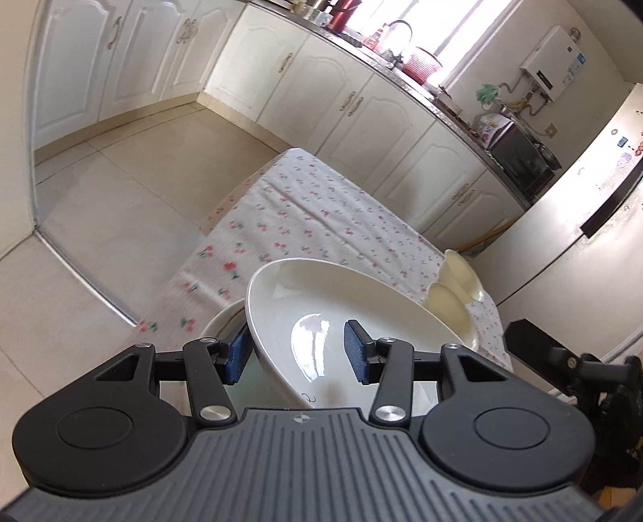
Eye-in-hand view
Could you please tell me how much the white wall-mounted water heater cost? Can't tell from the photo.
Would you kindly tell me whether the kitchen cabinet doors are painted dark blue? No, the cabinet doors are white.
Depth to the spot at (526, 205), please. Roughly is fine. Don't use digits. Four feet
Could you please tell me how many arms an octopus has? An octopus has eight arms.
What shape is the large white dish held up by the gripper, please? Oval.
